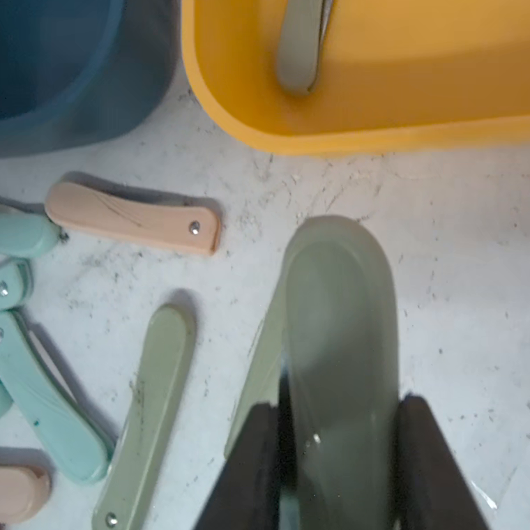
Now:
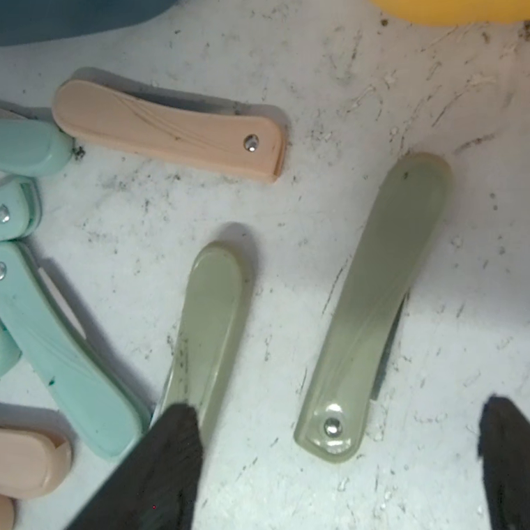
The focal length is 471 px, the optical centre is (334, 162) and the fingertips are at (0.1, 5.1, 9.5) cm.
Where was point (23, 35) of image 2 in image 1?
[25, 153]
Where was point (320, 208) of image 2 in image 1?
[246, 274]
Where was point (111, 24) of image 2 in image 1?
[93, 140]
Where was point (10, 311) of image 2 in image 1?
[5, 367]
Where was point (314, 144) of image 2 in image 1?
[242, 225]
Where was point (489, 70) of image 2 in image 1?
[364, 169]
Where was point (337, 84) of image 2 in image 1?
[258, 181]
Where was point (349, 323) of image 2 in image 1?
[266, 363]
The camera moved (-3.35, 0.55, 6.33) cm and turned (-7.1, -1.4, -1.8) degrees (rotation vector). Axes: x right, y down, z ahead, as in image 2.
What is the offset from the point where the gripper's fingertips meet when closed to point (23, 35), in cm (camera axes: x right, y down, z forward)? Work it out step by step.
In image 1: (25, 153)
Lens distortion: small, but non-square pixels can throw off triangulation
Depth ≈ 18.1 cm
Right of the camera ≈ -12.0 cm
Down from the camera ≈ -4.5 cm
From the fingertips = (right, down, depth) - fingertips = (-12.0, -4.5, 18.1) - (0.1, 5.1, 9.5) = (-12.1, -9.6, 8.6) cm
Between the fingers? no
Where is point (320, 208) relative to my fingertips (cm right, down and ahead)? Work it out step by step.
In image 1: (246, 274)
Lens distortion: small
Corrected for the turn = (246, 274) rotated by (7.1, 1.4, 1.8) degrees = (257, 211)
Disparity in x = 257 - 320 = -63 px
Pixels from centre = 257 - 334 = -77 px
Depth = (focal length · move right - pixels from centre · move ahead) / disparity = (471 · (-3.35) - (-77) · 6.33) / (-63) = (-1577.85 - (-487.41)) / (-63) = -1090.44 / (-63) = 17.3 cm
Right of the camera = (x - centre x) · depth / focal length = (320 - 334) · 17.3 / 471 = -0.5 cm
Down from the camera = (y - centre y) · depth / focal length = (208 - 162) · 17.3 / 471 = 1.7 cm
From the fingertips = (right, down, depth) - fingertips = (-0.5, 1.7, 17.3) - (0.1, 5.1, 9.5) = (-0.6, -3.4, 7.8) cm
Between the fingers? no
